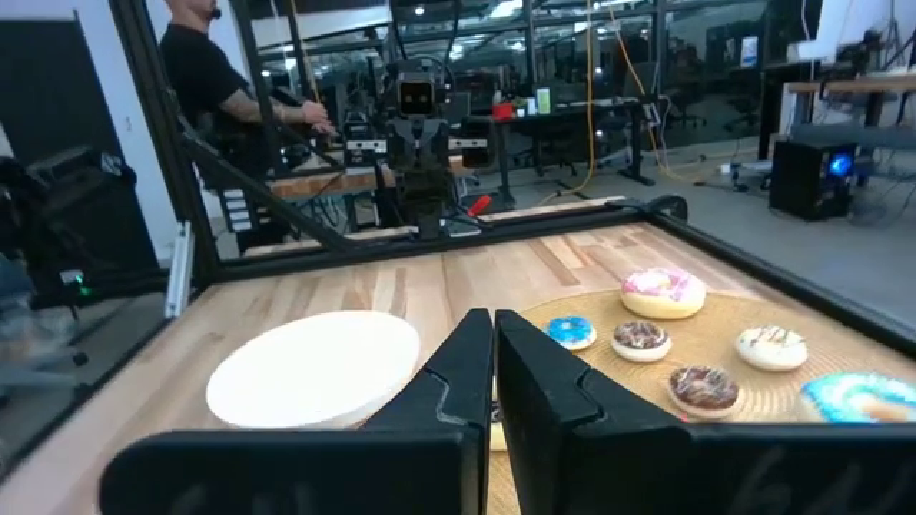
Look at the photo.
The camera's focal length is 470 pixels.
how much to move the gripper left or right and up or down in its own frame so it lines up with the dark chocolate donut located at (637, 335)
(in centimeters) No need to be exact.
Right by 15 centimeters, down by 16 centimeters.

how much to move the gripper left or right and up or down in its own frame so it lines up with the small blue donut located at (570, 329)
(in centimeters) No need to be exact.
Right by 10 centimeters, down by 17 centimeters.

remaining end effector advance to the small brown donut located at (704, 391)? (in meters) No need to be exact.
0.18 meters.

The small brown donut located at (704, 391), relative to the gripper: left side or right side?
Right.

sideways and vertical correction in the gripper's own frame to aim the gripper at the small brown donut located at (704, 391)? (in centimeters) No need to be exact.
Right by 17 centimeters, down by 15 centimeters.

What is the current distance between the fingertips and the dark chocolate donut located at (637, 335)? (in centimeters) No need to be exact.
35 centimeters.

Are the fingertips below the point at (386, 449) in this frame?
No.

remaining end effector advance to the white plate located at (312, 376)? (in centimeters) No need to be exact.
28 centimeters.

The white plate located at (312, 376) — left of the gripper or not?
Yes.

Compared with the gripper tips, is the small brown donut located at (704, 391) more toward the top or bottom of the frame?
Bottom.

